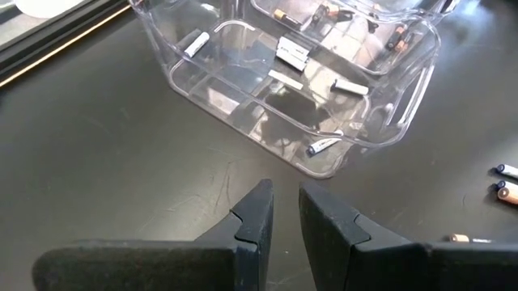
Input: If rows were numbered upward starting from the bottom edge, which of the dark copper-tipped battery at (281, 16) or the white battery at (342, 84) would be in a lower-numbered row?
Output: The white battery
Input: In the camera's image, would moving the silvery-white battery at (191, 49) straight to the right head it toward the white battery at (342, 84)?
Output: Yes
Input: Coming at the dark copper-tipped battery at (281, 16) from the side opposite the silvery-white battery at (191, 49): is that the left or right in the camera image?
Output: Right
